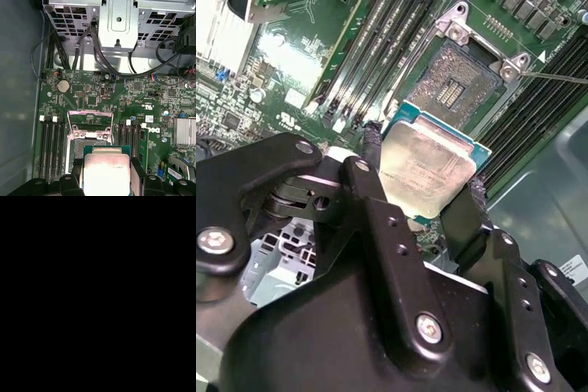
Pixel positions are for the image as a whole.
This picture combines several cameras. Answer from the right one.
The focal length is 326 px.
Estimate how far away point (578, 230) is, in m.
0.20
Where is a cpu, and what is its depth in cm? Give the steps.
Pixel: (426, 168)
Opposite edges: (382, 141), (460, 190)
Size in the image = sqrt((460 - 382)**2 + (190 - 141)**2) = 92 px
Physical size ~ 4.2 cm
Depth = focal length * physical size / size in the image = 326 * 4.2 / 92 = 14.9 cm
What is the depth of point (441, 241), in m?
0.32
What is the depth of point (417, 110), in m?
0.14
